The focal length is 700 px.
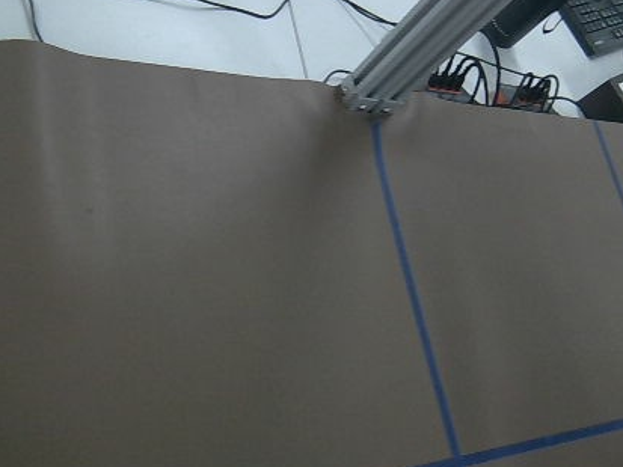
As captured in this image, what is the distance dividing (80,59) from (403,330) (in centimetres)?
38.5

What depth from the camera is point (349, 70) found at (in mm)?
937

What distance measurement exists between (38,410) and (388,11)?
30.22 inches

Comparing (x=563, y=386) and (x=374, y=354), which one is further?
(x=563, y=386)

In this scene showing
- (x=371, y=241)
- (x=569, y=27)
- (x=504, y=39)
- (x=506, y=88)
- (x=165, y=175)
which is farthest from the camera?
(x=569, y=27)

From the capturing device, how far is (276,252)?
63.4 centimetres

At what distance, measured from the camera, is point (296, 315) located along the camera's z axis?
24.32 inches

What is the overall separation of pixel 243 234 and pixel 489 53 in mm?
659

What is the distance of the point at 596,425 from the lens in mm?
747

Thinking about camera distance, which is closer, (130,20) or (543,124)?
(130,20)

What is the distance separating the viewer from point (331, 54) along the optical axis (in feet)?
3.057

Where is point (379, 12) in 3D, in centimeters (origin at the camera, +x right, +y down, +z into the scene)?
(9.9, -32.2, 101.7)

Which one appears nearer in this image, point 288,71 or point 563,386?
point 563,386

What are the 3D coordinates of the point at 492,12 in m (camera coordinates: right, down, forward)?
(0.164, -0.200, 0.633)

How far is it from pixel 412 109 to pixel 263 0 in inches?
10.42

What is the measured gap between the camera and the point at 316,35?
3.057 ft

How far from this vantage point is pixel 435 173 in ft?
2.552

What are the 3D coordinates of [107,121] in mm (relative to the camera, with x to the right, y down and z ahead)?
(-175, -97, 602)

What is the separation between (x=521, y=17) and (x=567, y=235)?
16.41 inches

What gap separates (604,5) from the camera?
132.8 centimetres

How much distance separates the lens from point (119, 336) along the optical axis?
0.534 metres

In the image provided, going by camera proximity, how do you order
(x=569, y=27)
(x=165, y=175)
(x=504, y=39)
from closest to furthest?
(x=165, y=175) → (x=504, y=39) → (x=569, y=27)

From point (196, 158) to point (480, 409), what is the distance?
0.359 metres
